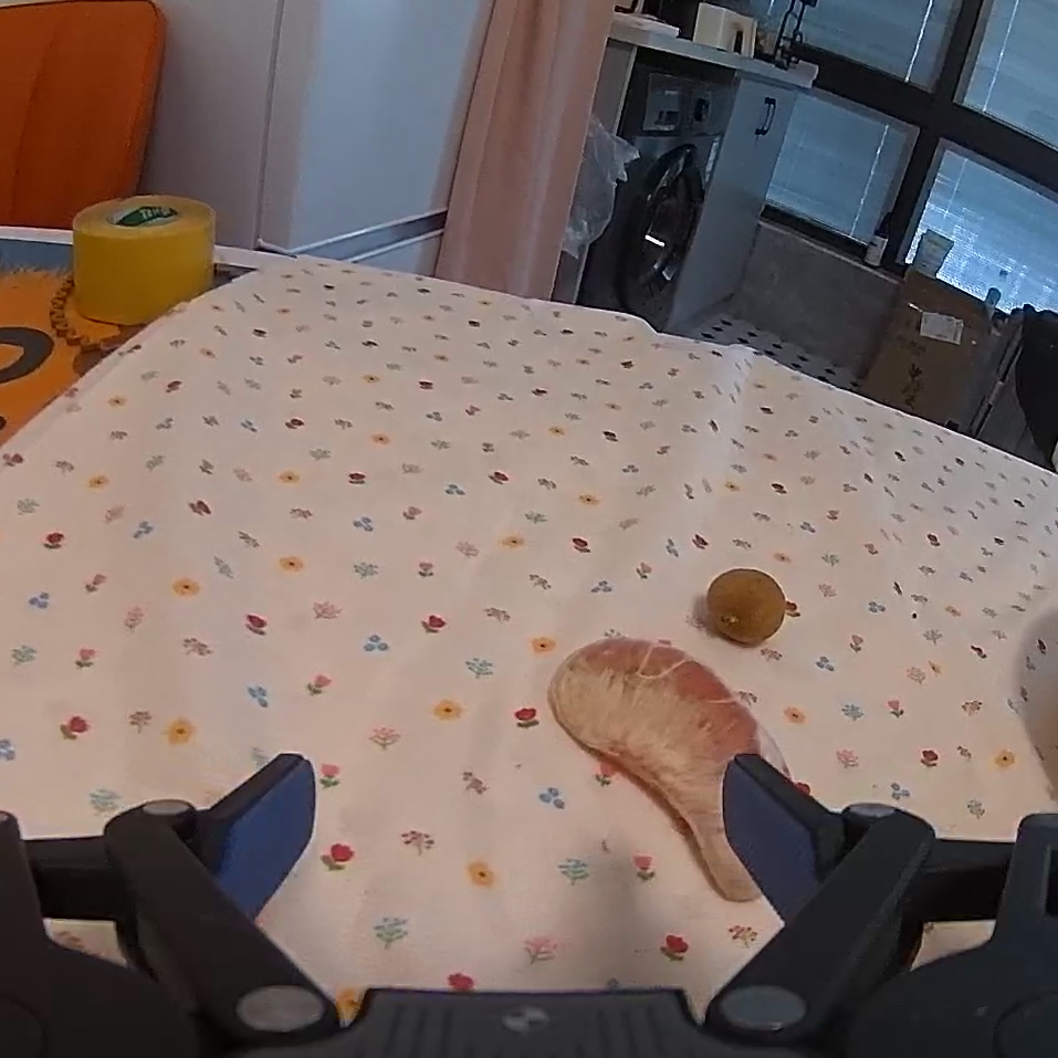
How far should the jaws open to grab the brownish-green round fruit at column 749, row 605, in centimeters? My estimate is 2.8 cm.
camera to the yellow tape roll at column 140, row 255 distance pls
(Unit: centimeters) Close to 36.7 cm.
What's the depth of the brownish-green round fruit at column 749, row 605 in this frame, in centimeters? Around 27.7 cm.
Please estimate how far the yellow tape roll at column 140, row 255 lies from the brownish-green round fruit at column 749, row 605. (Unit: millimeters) Best guess: 336 mm.
